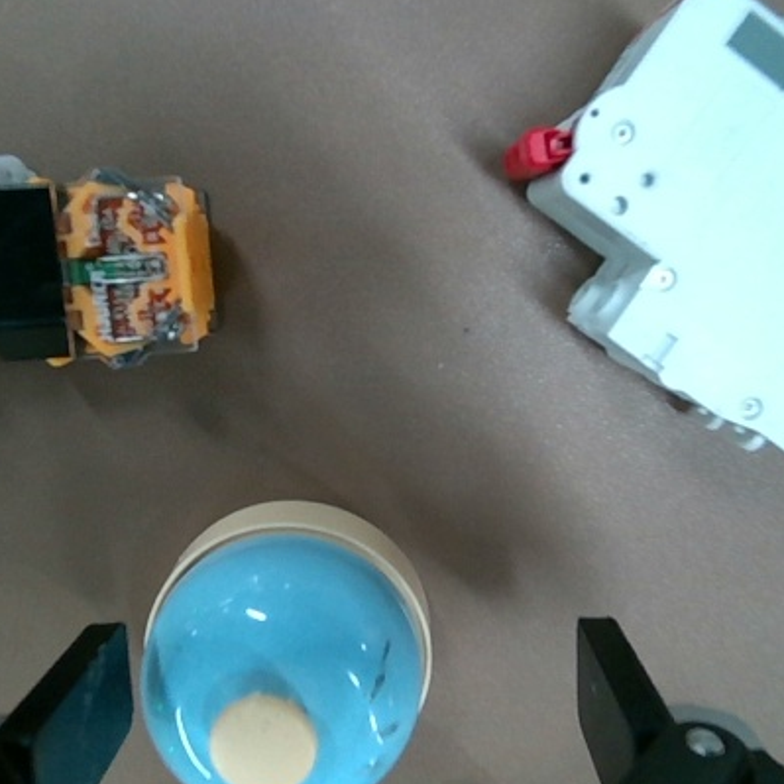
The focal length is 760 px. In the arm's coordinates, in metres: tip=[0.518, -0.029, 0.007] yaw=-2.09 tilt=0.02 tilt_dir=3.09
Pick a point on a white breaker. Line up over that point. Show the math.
White breaker: pixel (767, 166)
Going straight down, the gripper lands at: (353, 633)
Error right in the picture ≈ 0.075 m
Error up in the picture ≈ 0.096 m
Picture right, in the arm's axes = (cos(yaw), sin(yaw)) = (cos(-2.09), sin(-2.09)) = (-0.496, -0.868)
Picture up, in the arm's axes = (-sin(yaw), cos(yaw)) = (0.868, -0.496)
Move = error right × picture right + error up × picture up = 0.075 × (-0.496, -0.868) + 0.096 × (0.868, -0.496) = (0.046, -0.113) m
Target = tip + move = (0.518, -0.029) + (0.046, -0.113) = (0.564, -0.142) m
Length of the move = √(0.046² + (-0.113)²) = 0.122 m
Lined up to begin with (within 0.02 m)? 0.122 ≥ 0.02, so no
